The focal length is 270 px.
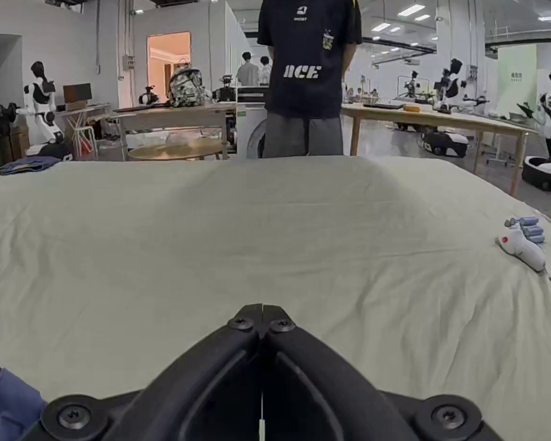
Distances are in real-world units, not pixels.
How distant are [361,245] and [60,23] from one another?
6543 millimetres

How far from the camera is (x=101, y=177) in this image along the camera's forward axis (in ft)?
2.537

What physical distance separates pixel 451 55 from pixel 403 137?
2.484 m

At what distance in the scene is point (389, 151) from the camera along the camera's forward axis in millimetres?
4158

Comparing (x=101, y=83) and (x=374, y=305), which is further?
(x=101, y=83)

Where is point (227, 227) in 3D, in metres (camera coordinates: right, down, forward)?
(-0.093, 0.014, 0.519)

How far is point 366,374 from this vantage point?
9.68 inches

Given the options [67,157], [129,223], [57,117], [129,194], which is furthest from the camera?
[57,117]

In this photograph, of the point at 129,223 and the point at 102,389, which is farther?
the point at 129,223

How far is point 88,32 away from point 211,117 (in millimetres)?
5745

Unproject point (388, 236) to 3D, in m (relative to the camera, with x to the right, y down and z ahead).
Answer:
(0.215, 0.033, 0.486)

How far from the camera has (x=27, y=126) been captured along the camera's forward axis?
3.171 m

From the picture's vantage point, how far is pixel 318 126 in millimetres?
1143

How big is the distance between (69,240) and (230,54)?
6781 millimetres

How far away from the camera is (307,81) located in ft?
3.442

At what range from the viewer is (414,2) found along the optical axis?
5188mm

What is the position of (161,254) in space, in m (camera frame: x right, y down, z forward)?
(-0.191, 0.061, 0.428)

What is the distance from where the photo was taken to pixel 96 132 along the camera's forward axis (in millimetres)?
4499

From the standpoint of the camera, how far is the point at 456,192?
682mm

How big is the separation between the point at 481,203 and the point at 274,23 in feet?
3.538

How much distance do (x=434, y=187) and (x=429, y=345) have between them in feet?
1.935

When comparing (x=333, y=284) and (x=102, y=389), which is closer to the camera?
(x=102, y=389)

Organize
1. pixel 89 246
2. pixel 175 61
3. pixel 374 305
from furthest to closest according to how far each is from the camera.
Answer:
pixel 175 61 > pixel 89 246 > pixel 374 305
